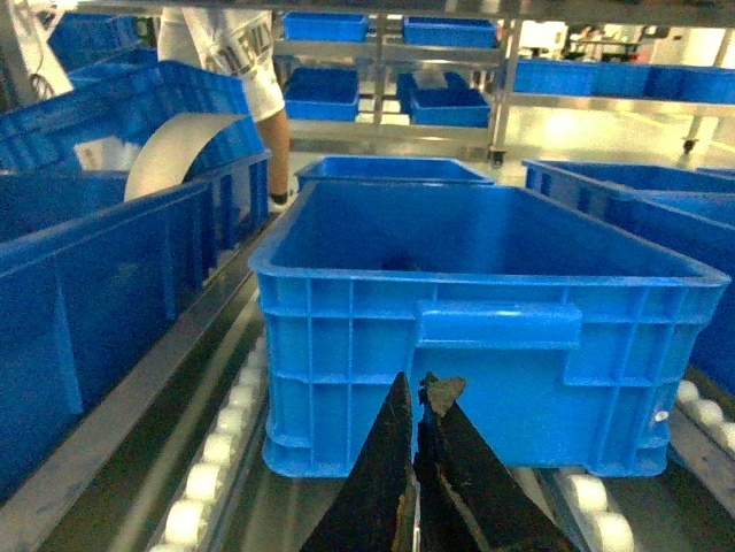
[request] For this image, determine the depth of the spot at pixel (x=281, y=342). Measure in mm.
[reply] I'd estimate 302 millimetres.
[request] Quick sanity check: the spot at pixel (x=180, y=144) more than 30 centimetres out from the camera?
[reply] Yes
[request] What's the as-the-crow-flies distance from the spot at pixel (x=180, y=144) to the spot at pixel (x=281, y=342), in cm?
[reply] roughly 42.4 centimetres
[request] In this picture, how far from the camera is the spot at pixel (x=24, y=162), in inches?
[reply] I'd say 26.4 inches.
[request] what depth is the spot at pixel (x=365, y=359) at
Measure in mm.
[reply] 305 millimetres.
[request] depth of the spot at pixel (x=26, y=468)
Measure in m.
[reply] Its depth is about 0.335 metres.
